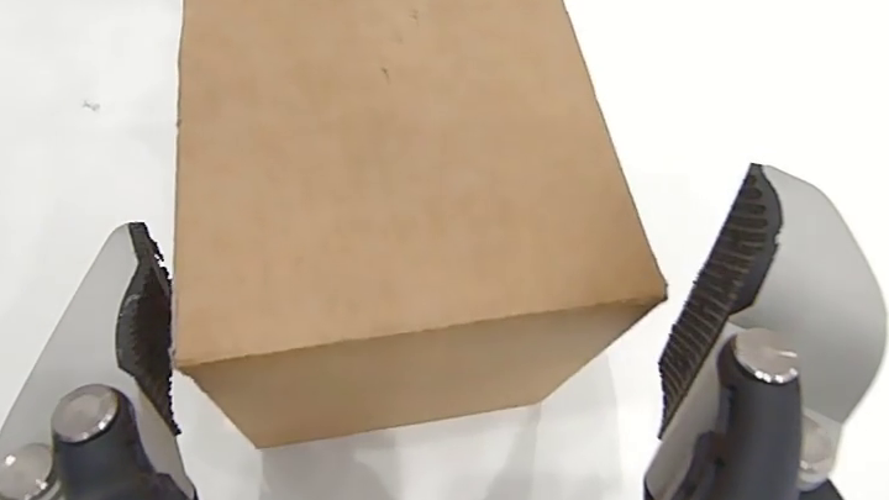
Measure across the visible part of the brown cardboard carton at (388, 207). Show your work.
Physical size ≈ 8.0 cm
Opposite edges: (177, 206), (635, 209)
Size in the image = sqrt((635 - 177)^2 + (209 - 206)^2) = 458 px
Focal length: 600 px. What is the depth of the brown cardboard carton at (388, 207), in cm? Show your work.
Depth = focal length * physical size / size in the image = 600 * 8.0 / 458 = 10.5 cm
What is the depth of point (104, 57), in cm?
21.4
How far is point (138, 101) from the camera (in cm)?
20.6
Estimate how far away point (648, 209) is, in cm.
21.6
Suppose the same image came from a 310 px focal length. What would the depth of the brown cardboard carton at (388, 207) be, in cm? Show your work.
Depth = focal length * physical size / size in the image = 310 * 8.0 / 458 = 5.4 cm
